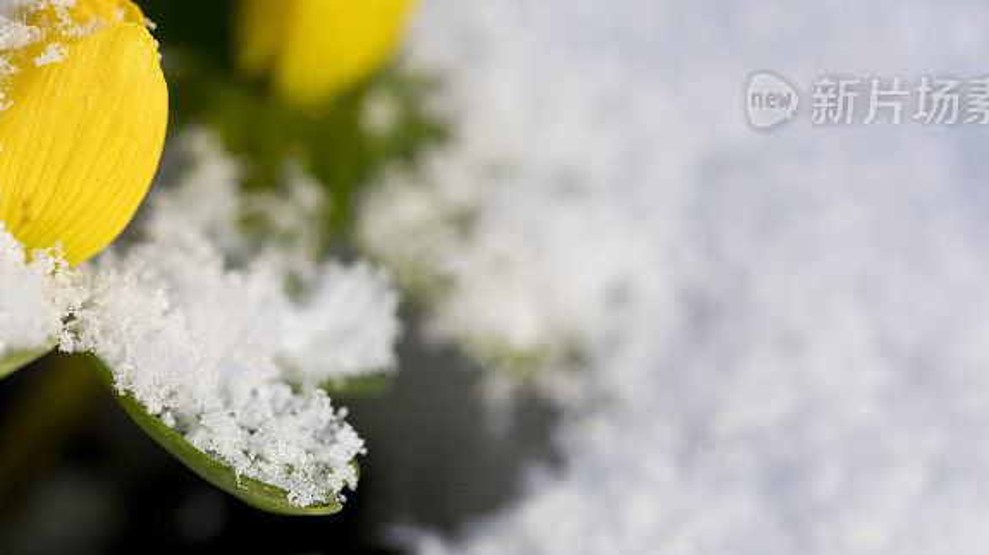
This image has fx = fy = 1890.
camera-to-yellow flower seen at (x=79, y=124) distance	117 mm
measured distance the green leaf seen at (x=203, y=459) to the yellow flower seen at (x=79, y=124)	22 mm
